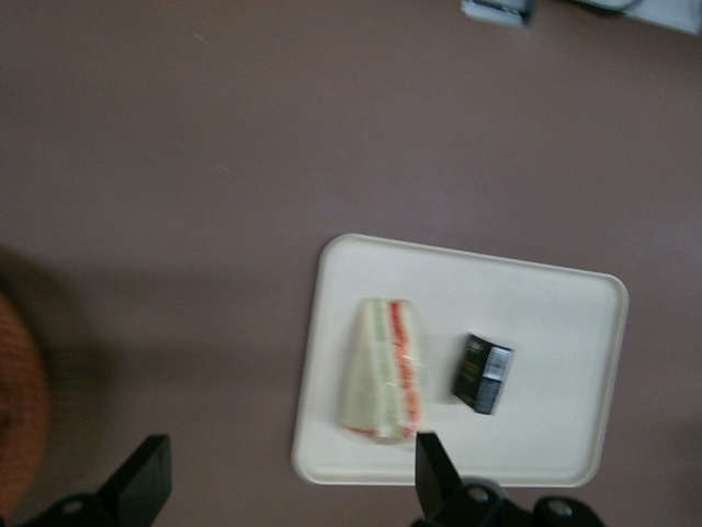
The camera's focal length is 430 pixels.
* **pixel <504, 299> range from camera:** 49.2 centimetres
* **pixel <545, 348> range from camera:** 50.9 centimetres
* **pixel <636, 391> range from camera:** 54.5 centimetres
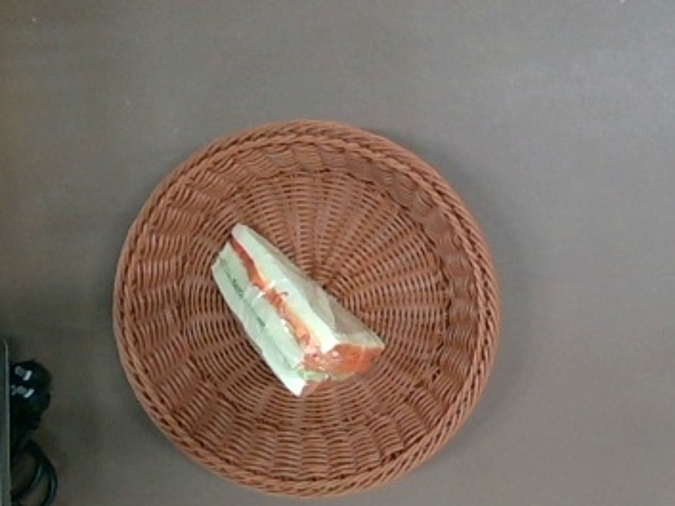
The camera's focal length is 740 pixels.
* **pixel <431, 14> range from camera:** 58.8 centimetres
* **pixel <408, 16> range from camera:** 59.0 centimetres
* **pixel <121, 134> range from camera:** 62.5 centimetres
